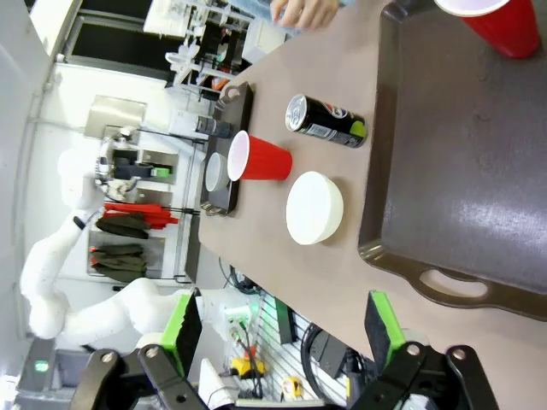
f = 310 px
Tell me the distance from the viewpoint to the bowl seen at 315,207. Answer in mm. Roughly 459 millimetres.
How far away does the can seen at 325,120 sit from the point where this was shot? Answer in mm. The depth is 400 millimetres.
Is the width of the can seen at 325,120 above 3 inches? no
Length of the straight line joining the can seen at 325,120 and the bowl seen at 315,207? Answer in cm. They're about 13.1 centimetres apart.
